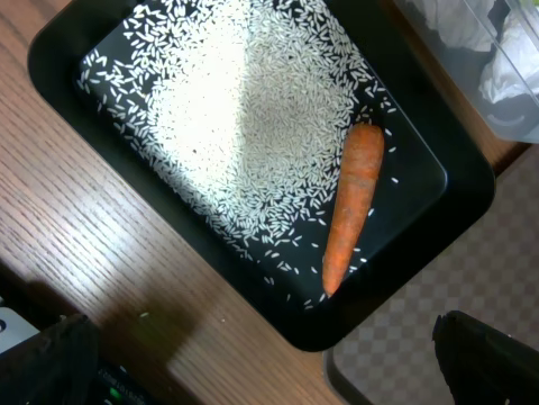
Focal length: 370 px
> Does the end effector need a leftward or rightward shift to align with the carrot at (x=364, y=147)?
Going by the photo, right.
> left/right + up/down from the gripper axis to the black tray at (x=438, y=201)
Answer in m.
It's 0.141 m right and 0.055 m down.
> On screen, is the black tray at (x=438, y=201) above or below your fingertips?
In the 2D image, the black tray at (x=438, y=201) is above the fingertips.
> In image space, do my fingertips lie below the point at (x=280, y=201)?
Yes.
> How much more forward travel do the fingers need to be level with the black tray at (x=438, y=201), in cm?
It's 19.2 cm.
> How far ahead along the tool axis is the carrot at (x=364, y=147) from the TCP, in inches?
Roughly 6.7 in ahead of the tips.
